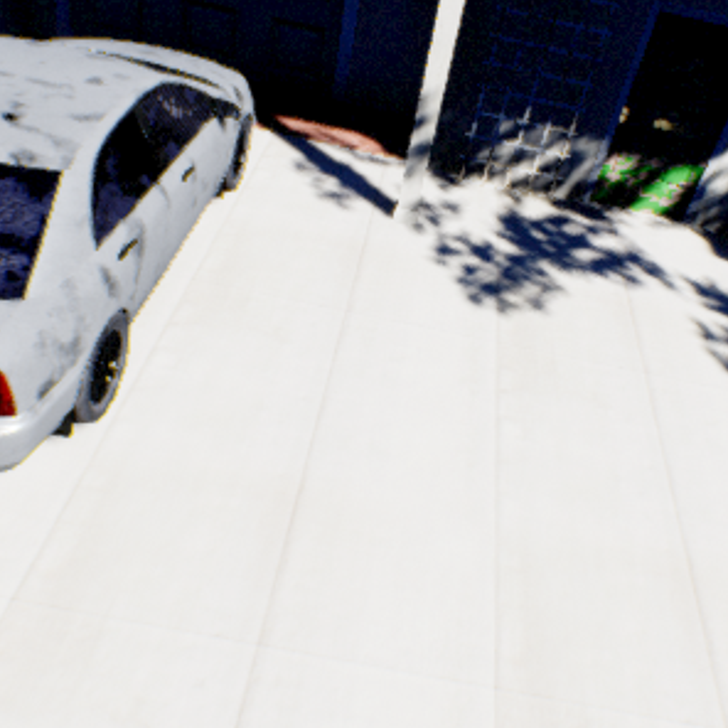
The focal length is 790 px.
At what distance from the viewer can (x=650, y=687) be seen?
441cm

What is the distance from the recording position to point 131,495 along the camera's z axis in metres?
4.85

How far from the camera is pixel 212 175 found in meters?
6.38

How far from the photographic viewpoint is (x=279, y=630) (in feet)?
14.3

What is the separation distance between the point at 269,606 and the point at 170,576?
555mm

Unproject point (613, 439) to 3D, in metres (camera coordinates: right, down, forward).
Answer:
(1.85, 0.52, 5.76)

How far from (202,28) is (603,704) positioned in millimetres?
8115

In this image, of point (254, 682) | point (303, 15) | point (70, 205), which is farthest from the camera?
point (303, 15)

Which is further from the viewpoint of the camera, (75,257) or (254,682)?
(75,257)

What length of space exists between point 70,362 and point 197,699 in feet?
6.08

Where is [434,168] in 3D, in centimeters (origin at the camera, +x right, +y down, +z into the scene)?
(79, -218, 841)

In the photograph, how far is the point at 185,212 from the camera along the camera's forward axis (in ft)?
19.2

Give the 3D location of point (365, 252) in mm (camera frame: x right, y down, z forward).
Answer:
(32, -1044, 7041)

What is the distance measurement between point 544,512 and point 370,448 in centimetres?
121

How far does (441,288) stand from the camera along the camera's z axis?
6805 millimetres

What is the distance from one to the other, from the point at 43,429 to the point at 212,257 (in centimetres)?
257

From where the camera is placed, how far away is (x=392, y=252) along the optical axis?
711 cm

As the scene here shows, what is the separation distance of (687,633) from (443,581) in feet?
4.78

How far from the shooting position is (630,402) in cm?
608

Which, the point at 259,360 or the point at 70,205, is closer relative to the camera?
the point at 70,205

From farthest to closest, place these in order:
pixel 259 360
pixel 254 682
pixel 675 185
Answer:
pixel 675 185 → pixel 259 360 → pixel 254 682

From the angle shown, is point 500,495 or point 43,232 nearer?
point 43,232

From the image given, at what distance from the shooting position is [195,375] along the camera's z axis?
18.5 feet
